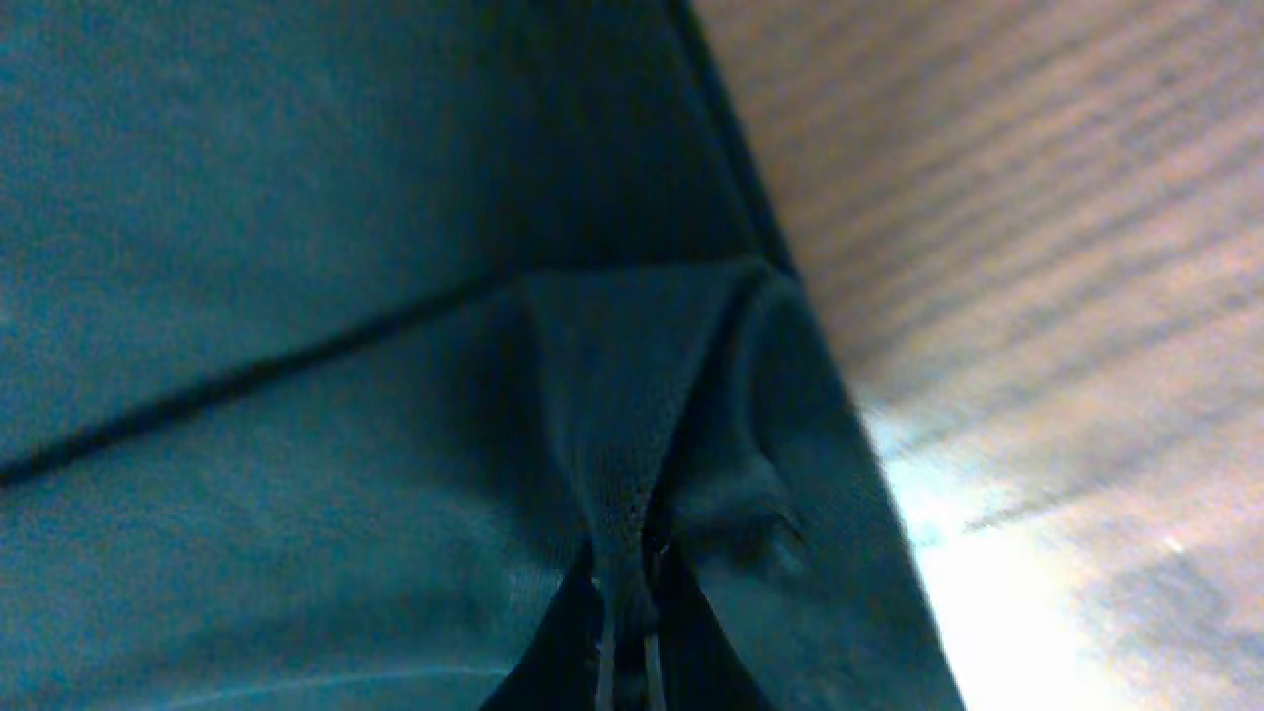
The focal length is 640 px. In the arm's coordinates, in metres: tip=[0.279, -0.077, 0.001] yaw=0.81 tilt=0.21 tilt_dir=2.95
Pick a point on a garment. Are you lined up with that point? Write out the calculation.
Garment: pixel (397, 285)
Where the gripper would land: (635, 534)
Error right in the image: about -0.039 m
Error up in the image: about 0.041 m
Image right, in the arm's axes = (cos(yaw), sin(yaw)) = (cos(0.81), sin(0.81)) = (0.689, 0.724)
Image up, in the arm's axes = (-sin(yaw), cos(yaw)) = (-0.724, 0.689)
Move = error right * image right + error up * image up = -0.039 * (0.689, 0.724) + 0.041 * (-0.724, 0.689) = (-0.057, 0.000) m
Goal = tip + move = (0.279, -0.077) + (-0.057, 0.000) = (0.222, -0.077) m
Distance to move = sqrt((-0.057)^2 + 0.000^2) = 0.057 m
Lined up (within 0.02 m)? 0.057 >= 0.02, so no
